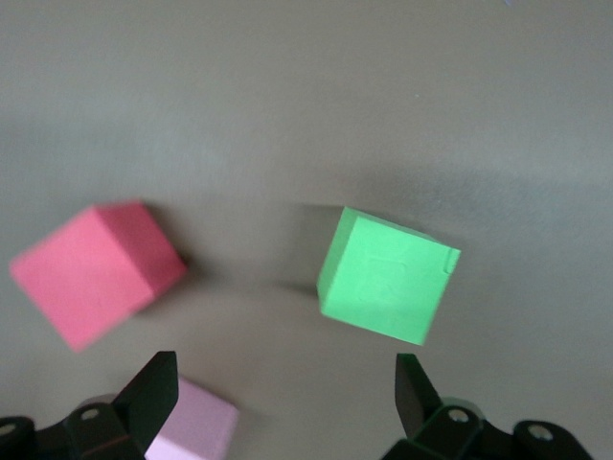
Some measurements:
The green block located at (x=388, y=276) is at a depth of 209 mm.
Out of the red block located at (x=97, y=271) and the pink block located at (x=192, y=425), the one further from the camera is the pink block.
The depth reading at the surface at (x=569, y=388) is 284 mm.
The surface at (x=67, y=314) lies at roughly 213 mm from the camera.
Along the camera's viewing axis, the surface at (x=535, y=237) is 265 mm out.
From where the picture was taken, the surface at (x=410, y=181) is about 258 mm away.
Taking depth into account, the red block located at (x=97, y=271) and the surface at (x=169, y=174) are 83 mm apart.
